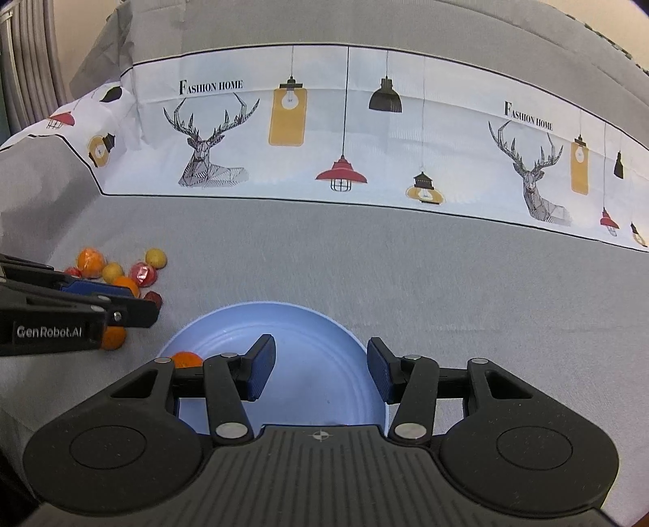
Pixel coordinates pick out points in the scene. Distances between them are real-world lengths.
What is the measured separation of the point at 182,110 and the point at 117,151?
0.501ft

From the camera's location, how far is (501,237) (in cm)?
40.2

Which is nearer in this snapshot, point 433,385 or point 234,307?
point 433,385

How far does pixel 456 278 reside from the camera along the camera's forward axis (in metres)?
0.341

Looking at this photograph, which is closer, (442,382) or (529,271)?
(442,382)

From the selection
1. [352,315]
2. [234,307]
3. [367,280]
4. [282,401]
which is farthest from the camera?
[367,280]

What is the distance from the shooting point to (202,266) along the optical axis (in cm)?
34.4

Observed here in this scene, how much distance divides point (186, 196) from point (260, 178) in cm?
12.5

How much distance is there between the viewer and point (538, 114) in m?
0.429

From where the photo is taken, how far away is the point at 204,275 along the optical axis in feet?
1.098

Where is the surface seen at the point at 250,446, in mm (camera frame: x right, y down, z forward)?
(-14, 35, 52)

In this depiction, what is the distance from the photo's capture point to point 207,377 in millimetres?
80

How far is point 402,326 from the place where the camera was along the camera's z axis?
11.56 inches

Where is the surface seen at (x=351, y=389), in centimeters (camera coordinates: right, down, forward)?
(2.4, 9.9, 24.2)

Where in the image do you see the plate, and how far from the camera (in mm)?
(308, 324), 273 mm

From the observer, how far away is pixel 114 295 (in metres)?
0.146

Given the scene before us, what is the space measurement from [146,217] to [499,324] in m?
0.499

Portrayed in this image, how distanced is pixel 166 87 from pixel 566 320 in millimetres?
765

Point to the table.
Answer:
[406,264]
